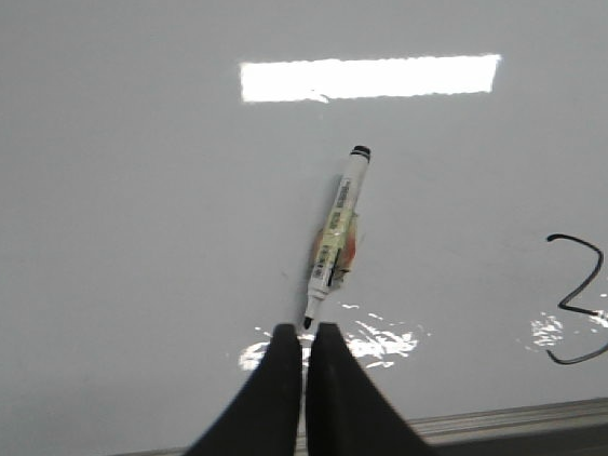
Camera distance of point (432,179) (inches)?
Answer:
16.4 in
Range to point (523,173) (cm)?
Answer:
43.2 cm
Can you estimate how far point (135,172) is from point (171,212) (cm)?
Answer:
3.8 cm
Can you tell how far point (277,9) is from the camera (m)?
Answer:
0.430 m
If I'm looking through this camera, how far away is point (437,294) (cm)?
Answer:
39.3 cm
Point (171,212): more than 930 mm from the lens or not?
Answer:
no
